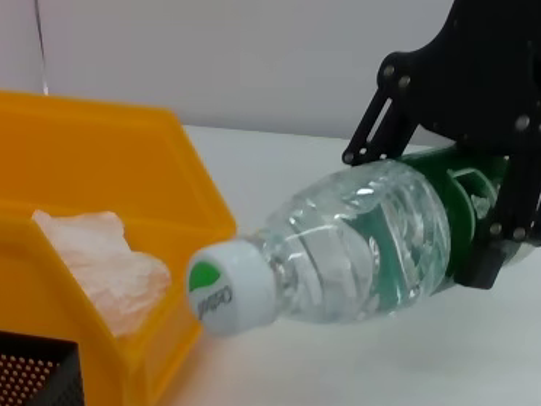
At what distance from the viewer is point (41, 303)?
0.35 m

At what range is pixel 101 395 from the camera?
36.2 cm

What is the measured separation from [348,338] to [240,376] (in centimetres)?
6.9

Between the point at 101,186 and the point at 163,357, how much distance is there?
0.394ft

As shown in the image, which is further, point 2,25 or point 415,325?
point 2,25

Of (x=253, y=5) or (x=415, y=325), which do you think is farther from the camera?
(x=253, y=5)

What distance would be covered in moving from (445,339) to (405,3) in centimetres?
34.7

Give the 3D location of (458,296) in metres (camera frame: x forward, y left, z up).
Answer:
(0.530, -0.114, -0.056)

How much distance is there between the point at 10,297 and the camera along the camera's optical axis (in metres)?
0.36

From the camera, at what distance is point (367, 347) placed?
478 millimetres

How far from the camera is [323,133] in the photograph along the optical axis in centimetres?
79.6

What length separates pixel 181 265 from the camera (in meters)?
0.47

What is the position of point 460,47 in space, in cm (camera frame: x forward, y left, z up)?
(33.7, -7.2, 5.9)

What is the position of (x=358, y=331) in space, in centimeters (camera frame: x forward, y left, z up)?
(49.3, -4.9, -7.2)

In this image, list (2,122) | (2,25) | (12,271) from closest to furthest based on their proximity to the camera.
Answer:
(12,271) → (2,122) → (2,25)

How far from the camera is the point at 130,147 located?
0.46 meters

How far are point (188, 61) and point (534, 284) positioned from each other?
0.38m

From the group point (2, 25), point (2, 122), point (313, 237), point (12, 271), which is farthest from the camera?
point (2, 25)

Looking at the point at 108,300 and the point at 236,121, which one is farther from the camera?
the point at 236,121

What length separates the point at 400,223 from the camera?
1.024 feet

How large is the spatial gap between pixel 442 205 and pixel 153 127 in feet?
0.59

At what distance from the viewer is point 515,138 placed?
1.075 ft

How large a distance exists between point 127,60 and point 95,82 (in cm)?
3.8
